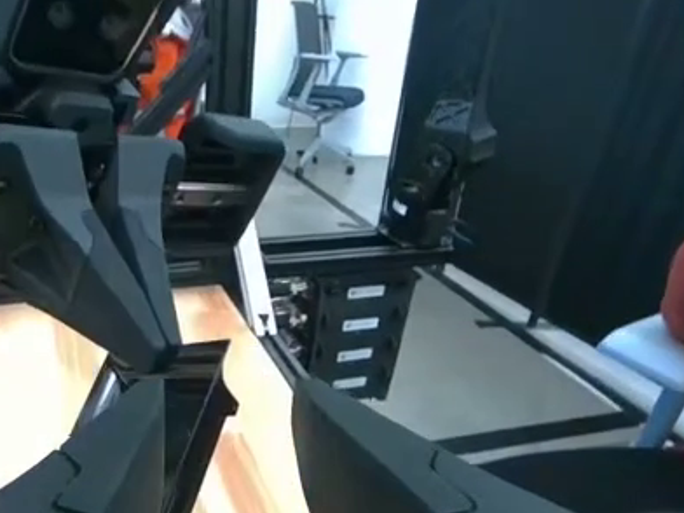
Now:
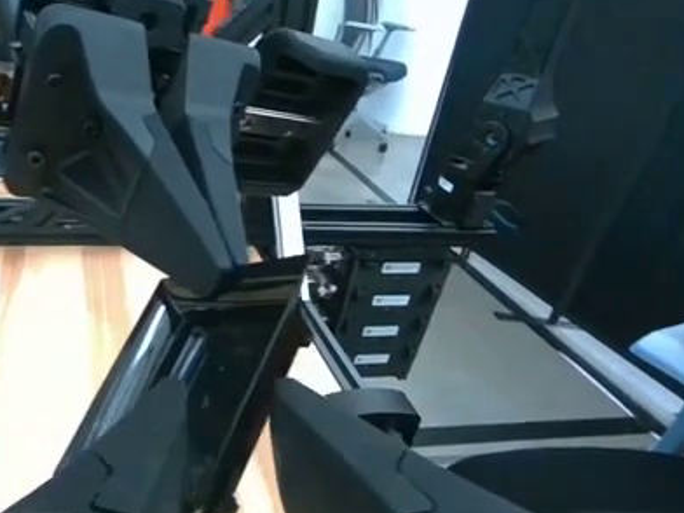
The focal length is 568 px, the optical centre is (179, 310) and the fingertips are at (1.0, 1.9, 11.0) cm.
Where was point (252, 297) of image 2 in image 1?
[186, 370]
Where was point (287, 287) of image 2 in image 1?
[211, 365]
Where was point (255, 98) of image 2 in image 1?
[186, 174]
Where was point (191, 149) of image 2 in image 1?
[125, 239]
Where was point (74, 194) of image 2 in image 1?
[25, 281]
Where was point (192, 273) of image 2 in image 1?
[132, 352]
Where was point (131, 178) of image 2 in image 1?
[74, 270]
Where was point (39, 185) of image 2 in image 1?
out of view
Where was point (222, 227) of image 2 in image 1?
[156, 312]
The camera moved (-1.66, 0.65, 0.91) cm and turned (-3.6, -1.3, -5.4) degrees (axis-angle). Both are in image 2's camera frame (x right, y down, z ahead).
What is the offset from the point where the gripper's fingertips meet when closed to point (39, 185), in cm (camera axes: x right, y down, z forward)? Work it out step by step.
Match in image 1: out of view, so can't triangulate
Estimated depth ≈ 15.3 cm
Right of the camera = (x − centre x) × depth ÷ focal length = (39 − 179) × 15.3 ÷ 568 = -3.8 cm
Down from the camera = (y − centre y) × depth ÷ focal length = (185 − 310) × 15.3 ÷ 568 = -3.4 cm
From the fingertips = (right, down, depth) − fingertips = (-3.8, -3.4, 15.3) − (1.0, 1.9, 11.0) = (-4.8, -5.3, 4.3) cm
Between the fingers? no
